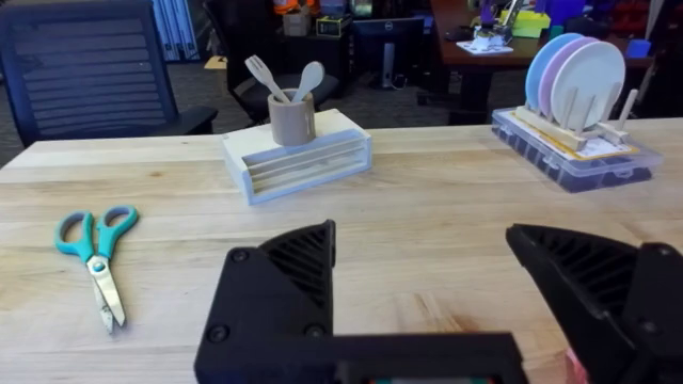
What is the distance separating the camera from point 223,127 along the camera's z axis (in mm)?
2657

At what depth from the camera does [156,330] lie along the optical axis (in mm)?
347

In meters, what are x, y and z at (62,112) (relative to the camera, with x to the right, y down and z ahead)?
(-0.851, -0.258, 1.199)

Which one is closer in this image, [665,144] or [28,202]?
[28,202]

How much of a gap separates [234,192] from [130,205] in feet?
0.43

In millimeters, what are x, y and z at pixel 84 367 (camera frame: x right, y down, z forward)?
(-207, 140, 318)

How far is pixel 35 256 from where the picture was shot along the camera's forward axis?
1.398ft

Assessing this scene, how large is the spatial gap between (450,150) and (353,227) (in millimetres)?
237

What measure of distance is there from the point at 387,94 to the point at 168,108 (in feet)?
7.22

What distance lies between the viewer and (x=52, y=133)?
1.21 meters

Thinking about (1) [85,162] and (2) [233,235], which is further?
(1) [85,162]

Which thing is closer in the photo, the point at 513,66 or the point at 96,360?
the point at 96,360

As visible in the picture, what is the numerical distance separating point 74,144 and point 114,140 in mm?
64

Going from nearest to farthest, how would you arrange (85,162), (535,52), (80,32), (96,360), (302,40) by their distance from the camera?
(96,360) → (85,162) → (80,32) → (535,52) → (302,40)

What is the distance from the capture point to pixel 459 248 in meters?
0.42

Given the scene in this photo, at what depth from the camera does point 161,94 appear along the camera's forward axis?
1239 millimetres

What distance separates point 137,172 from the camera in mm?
572

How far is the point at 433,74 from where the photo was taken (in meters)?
3.05

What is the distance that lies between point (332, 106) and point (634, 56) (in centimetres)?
200.7

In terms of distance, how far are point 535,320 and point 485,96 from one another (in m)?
1.34

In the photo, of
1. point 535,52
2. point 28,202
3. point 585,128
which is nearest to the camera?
point 28,202

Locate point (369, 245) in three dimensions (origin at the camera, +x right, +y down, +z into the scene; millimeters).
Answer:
(35, 55, 431)

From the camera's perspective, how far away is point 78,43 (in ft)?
3.78
